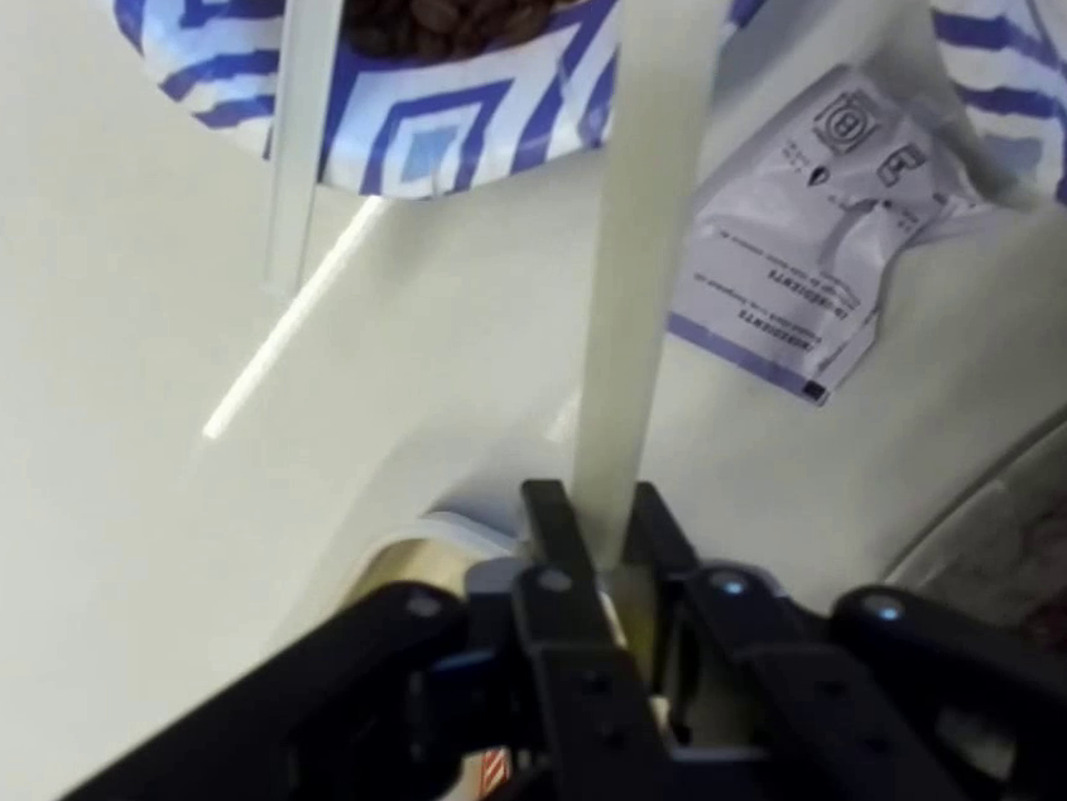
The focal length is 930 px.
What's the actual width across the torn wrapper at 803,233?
7.1 cm wide.
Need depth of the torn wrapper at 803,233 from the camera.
Maybe 22.0 cm.
